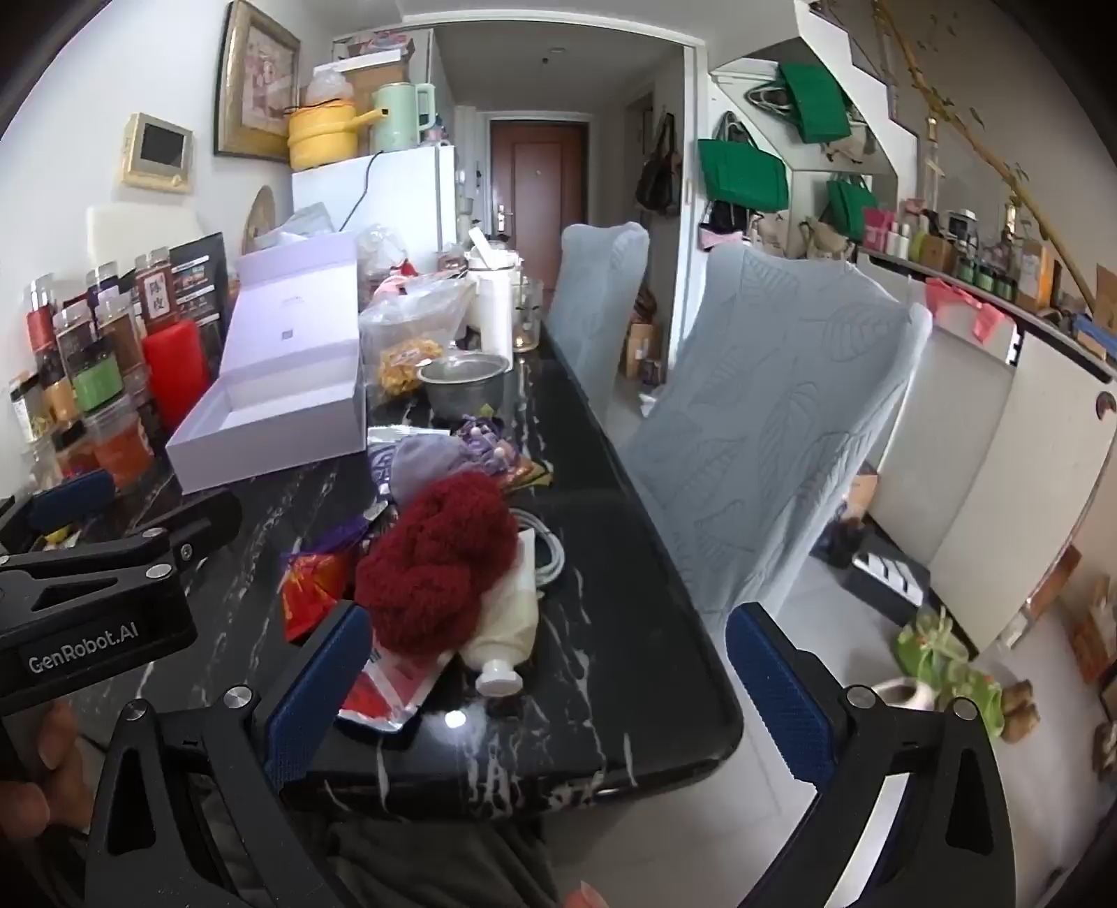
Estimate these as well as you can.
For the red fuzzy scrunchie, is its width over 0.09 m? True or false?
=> false
